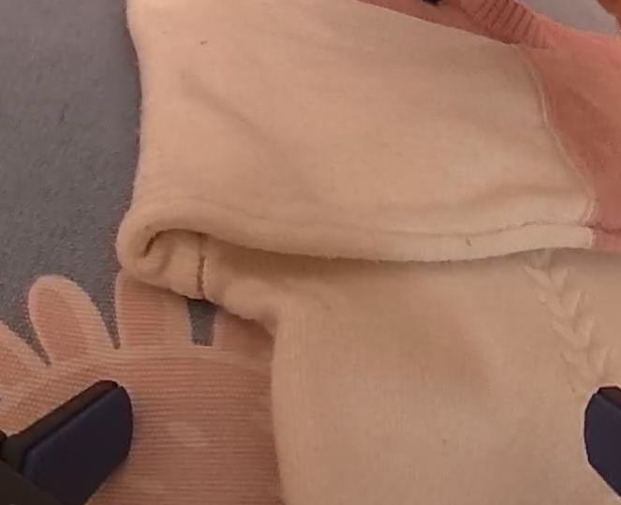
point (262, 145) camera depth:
19.9cm.
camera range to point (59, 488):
11.0cm.
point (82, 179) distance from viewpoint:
19.5cm.
